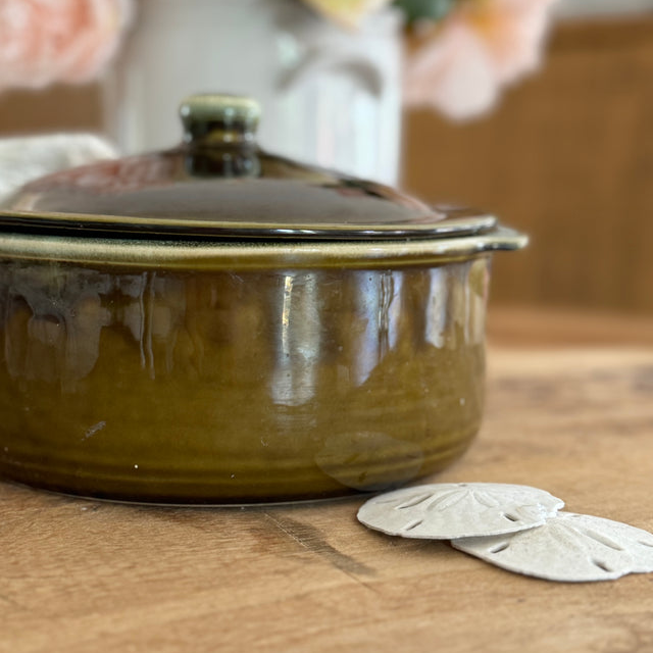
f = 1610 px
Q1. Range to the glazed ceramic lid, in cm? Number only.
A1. 59.0

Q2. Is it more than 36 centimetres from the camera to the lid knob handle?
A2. Yes

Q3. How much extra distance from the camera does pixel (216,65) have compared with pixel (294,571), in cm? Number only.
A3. 35.4

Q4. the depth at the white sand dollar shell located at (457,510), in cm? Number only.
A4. 56.9

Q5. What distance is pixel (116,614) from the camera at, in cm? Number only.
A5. 50.6

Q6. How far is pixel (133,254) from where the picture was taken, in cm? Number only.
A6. 56.6

